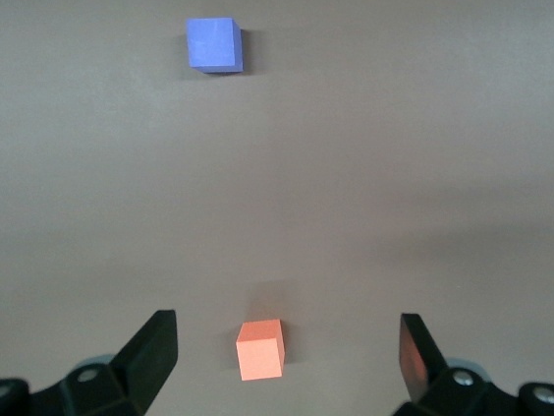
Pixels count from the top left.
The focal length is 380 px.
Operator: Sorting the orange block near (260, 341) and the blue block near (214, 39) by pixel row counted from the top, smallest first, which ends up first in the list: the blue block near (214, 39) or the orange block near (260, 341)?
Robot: the blue block
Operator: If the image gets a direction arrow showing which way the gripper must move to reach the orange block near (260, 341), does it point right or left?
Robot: left
